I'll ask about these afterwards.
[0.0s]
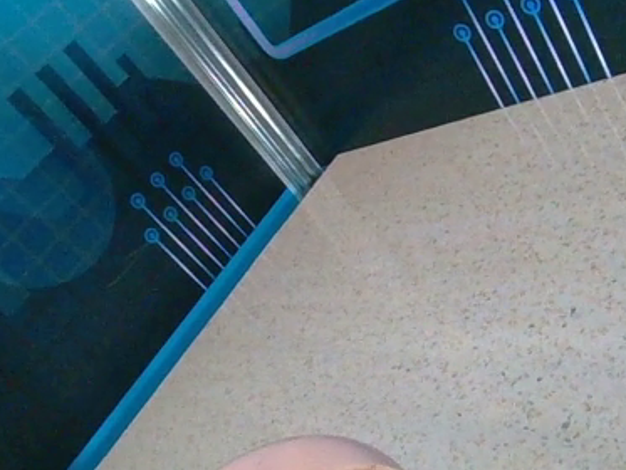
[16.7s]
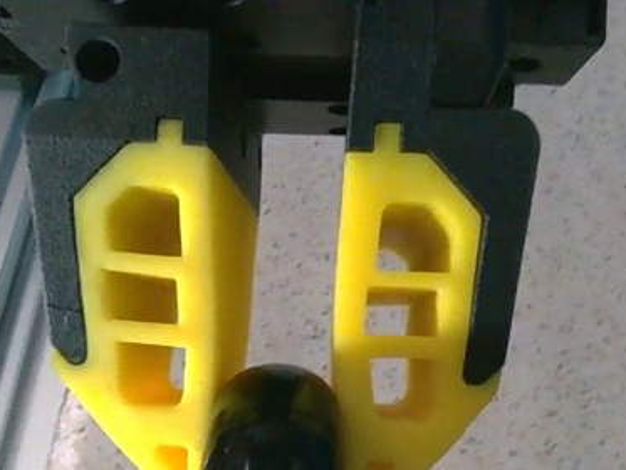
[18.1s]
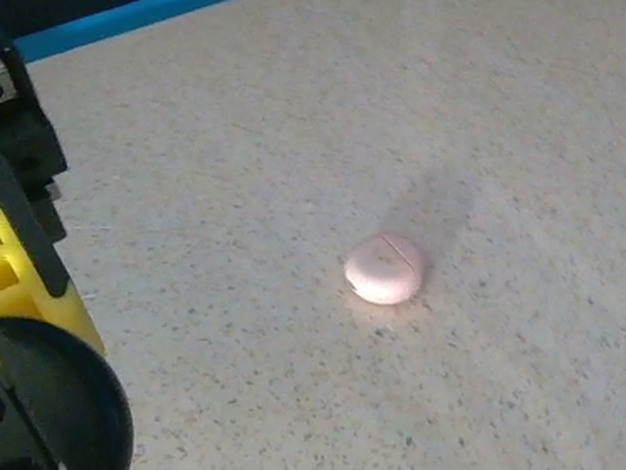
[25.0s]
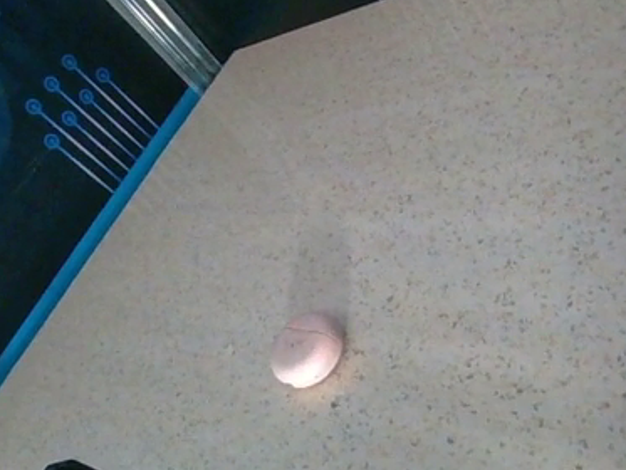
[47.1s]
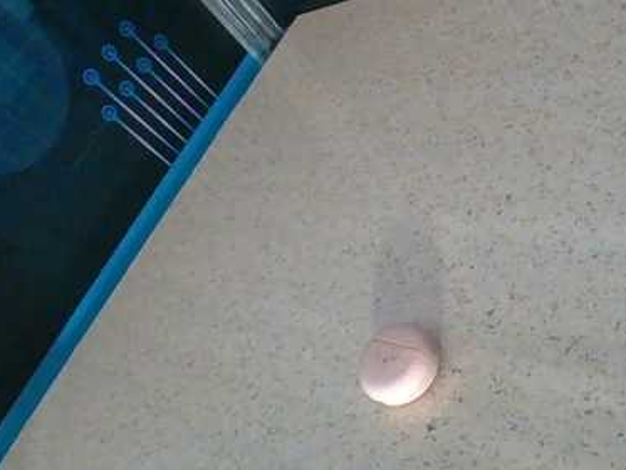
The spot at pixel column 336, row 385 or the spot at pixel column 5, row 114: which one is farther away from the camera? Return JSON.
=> {"answer": "spot at pixel column 5, row 114"}
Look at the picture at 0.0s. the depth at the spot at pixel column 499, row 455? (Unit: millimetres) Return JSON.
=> {"answer_mm": 346}
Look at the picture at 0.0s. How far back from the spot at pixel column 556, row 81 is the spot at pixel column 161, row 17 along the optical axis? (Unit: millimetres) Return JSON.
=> {"answer_mm": 193}
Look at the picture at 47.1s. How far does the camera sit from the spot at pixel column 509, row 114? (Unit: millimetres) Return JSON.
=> {"answer_mm": 465}
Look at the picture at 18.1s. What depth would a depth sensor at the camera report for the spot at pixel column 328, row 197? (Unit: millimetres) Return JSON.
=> {"answer_mm": 470}
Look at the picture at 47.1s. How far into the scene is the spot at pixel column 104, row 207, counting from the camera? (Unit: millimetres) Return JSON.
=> {"answer_mm": 788}
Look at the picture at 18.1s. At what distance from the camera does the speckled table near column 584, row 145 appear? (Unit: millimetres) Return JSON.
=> {"answer_mm": 492}
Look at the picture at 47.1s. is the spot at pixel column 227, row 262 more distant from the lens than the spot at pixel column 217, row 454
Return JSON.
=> {"answer": true}
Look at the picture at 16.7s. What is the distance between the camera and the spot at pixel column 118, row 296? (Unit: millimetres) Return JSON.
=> {"answer_mm": 96}
